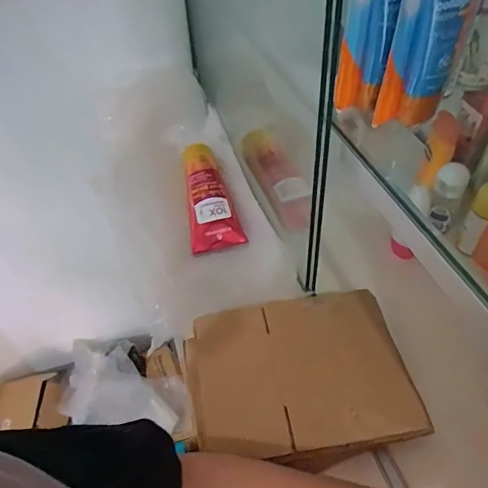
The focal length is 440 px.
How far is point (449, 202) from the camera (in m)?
0.565
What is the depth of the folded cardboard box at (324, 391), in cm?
45.1
